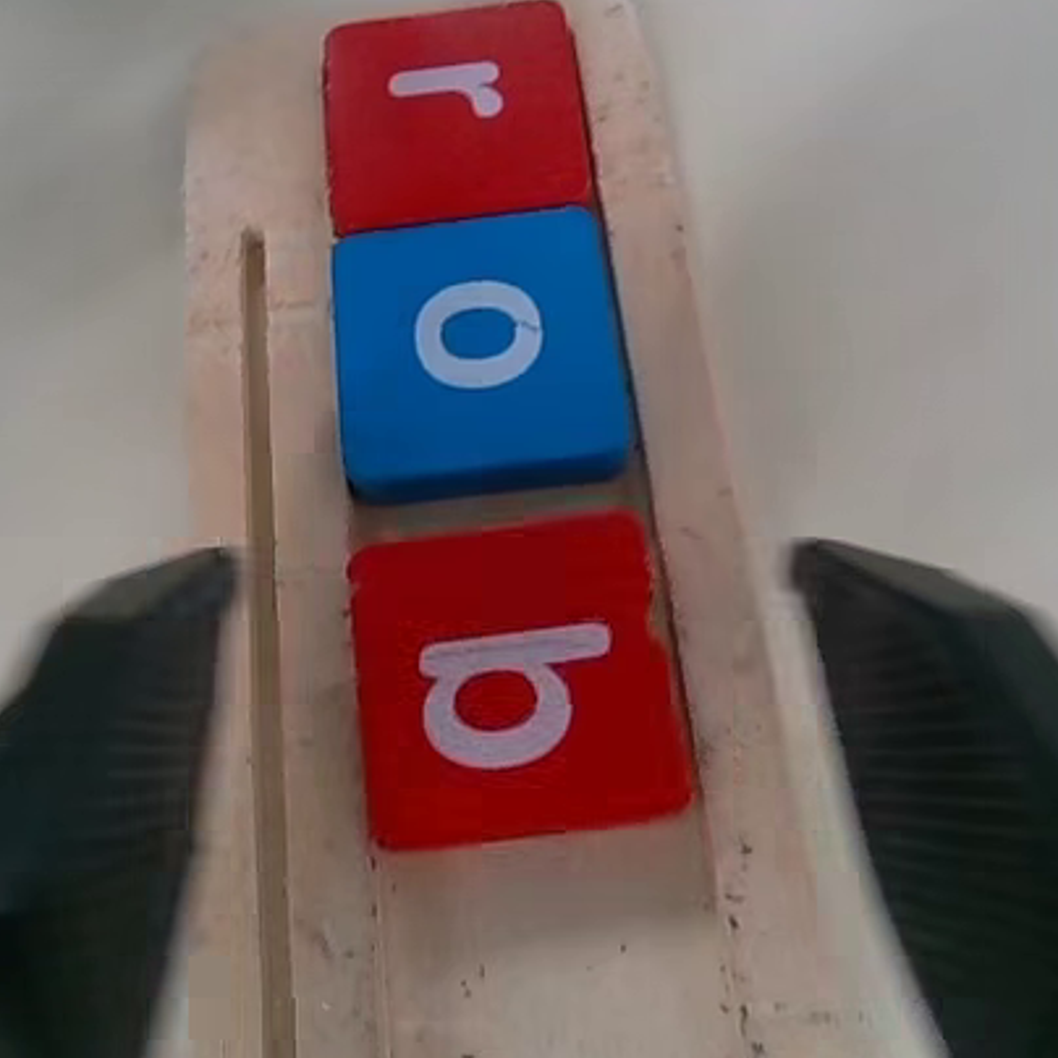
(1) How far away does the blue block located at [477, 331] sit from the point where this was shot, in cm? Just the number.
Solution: 11.7
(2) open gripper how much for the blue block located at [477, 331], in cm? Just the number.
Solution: 3.2
